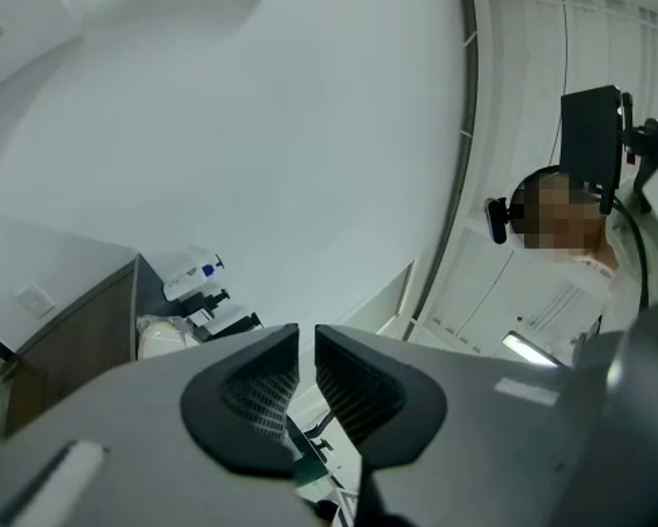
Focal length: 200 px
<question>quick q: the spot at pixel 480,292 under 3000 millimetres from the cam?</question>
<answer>yes</answer>
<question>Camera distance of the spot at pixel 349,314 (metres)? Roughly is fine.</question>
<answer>Around 1.37 metres.</answer>
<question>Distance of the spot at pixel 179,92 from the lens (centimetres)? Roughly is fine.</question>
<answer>Approximately 26 centimetres.</answer>
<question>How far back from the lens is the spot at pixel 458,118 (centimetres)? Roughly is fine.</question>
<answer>The camera is 111 centimetres from the spot at pixel 458,118.</answer>
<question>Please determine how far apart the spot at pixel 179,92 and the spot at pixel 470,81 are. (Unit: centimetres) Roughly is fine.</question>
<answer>About 181 centimetres apart.</answer>
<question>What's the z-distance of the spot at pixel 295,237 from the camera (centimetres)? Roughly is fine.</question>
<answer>Its depth is about 70 centimetres.</answer>
